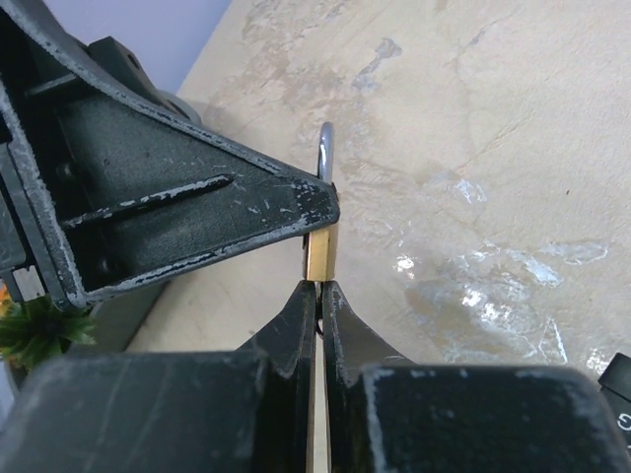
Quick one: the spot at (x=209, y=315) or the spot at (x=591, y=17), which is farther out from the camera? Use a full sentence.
Comparing how far the spot at (x=591, y=17) and the spot at (x=209, y=315) are from the camera, the farther is the spot at (x=209, y=315).

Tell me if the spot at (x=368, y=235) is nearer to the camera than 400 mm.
Yep.

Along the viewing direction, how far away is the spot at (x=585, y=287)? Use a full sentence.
The spot at (x=585, y=287) lies at roughly 205 mm from the camera.

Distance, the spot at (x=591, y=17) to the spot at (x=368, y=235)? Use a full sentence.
The spot at (x=591, y=17) and the spot at (x=368, y=235) sit about 209 mm from each other.

